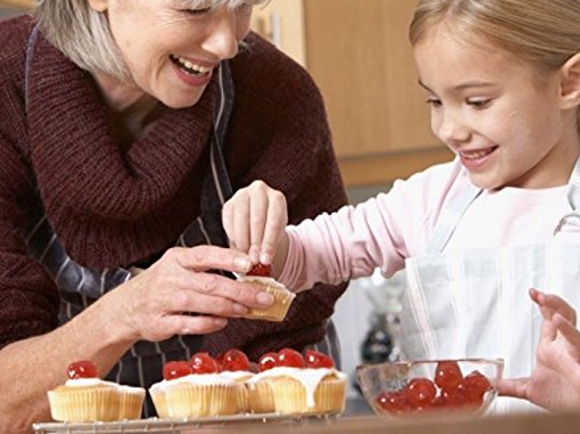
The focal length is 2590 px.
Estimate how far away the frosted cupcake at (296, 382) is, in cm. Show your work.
Edges: (247, 382), (346, 382)
True size: about 6.4 cm
Size in pixels = 346 - 247 = 99 px
Distance from the camera = focal length * true size / size in pixels = 2590 * 6.4 / 99 = 167.4 cm
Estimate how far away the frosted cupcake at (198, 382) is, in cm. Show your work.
Edges: (149, 391), (243, 382)
True size: about 6.1 cm
Size in pixels = sqrt((243 - 149)^2 + (391 - 382)^2) = 94 px
Distance from the camera = focal length * true size / size in pixels = 2590 * 6.1 / 94 = 168.1 cm
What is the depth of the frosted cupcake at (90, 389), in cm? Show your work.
Edges: (47, 393), (145, 393)
True size: about 6.4 cm
Size in pixels = 145 - 47 = 98 px
Distance from the camera = focal length * true size / size in pixels = 2590 * 6.4 / 98 = 169.1 cm
